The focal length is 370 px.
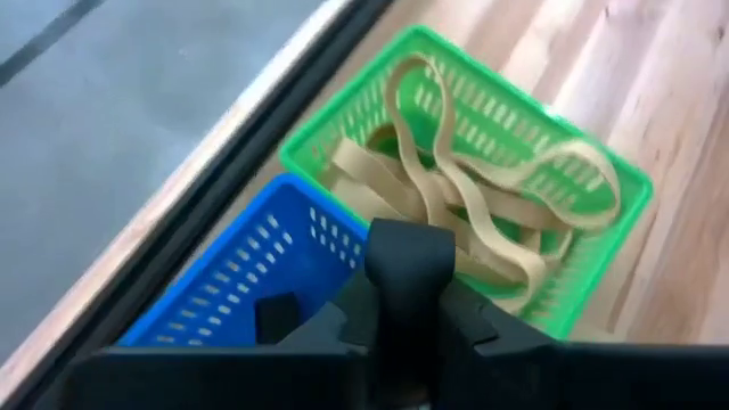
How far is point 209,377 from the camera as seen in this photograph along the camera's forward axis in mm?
35

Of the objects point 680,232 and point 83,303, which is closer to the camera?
point 83,303

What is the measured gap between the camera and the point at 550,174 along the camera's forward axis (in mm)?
198

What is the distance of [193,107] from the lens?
122.8cm

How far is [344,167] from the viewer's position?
0.612 ft

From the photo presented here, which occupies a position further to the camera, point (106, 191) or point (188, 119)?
point (188, 119)

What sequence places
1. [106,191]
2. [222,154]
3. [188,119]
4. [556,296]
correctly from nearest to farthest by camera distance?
[556,296] < [222,154] < [106,191] < [188,119]

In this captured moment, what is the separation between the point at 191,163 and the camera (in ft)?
0.738

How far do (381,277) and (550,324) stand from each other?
0.382 feet

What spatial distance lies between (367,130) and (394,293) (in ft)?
0.478

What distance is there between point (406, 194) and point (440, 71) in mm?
75

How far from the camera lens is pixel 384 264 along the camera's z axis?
0.084 m

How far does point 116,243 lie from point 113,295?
0.035 meters

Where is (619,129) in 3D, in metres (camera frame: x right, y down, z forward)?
(0.179, -0.056, 0.259)

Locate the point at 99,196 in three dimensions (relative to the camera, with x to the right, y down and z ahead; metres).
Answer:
(-0.814, -0.035, 1.114)

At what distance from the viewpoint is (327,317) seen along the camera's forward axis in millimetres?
67

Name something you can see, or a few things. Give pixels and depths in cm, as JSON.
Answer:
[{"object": "blue basket", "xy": [245, 297], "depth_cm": 19.9}]

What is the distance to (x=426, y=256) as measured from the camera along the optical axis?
0.276 ft
